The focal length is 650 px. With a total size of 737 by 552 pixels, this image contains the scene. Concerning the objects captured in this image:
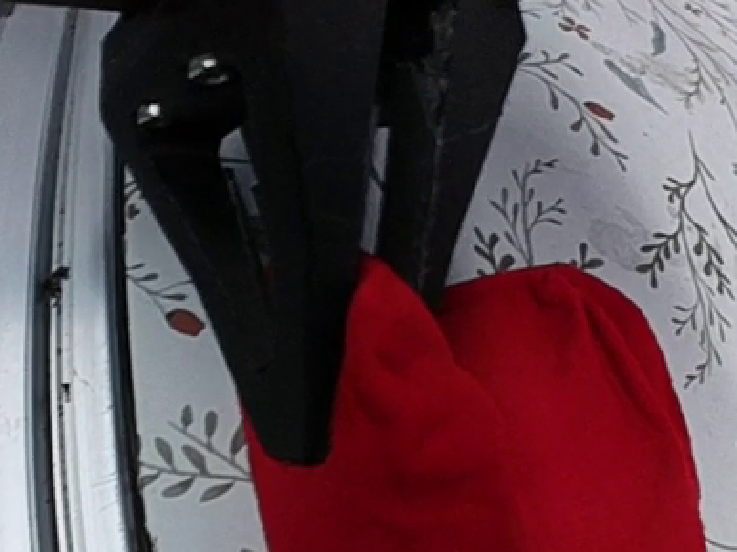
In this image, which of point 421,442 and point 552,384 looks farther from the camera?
point 552,384

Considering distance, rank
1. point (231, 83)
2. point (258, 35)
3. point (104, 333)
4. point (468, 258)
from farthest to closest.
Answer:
1. point (468, 258)
2. point (104, 333)
3. point (231, 83)
4. point (258, 35)

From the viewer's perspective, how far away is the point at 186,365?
12.9 centimetres

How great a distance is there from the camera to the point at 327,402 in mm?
96

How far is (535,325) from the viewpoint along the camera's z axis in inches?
5.47

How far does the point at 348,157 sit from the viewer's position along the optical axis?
8.8 centimetres

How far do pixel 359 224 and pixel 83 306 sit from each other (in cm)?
7.5

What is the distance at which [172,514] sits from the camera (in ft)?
0.36

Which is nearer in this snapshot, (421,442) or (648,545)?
(421,442)

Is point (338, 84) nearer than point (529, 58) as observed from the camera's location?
Yes

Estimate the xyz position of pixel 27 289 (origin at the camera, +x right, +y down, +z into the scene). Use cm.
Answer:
(-7.6, 0.2, 13.2)

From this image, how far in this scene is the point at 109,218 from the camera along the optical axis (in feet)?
0.48

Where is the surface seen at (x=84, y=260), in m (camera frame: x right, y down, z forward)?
(-0.064, -0.004, 0.139)

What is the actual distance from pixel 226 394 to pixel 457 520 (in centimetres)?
5.8

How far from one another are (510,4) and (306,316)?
0.06 meters

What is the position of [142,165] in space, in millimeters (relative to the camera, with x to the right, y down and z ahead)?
(-41, -20, 112)

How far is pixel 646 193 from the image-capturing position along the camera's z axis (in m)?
0.19

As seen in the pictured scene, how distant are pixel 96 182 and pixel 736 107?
0.24m

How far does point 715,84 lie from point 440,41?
20.7 cm

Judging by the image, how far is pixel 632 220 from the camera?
18.1 centimetres

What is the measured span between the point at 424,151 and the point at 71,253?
0.09 metres

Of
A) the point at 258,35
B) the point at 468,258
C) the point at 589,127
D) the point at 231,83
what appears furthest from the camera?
the point at 589,127

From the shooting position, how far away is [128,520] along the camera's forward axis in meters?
0.11
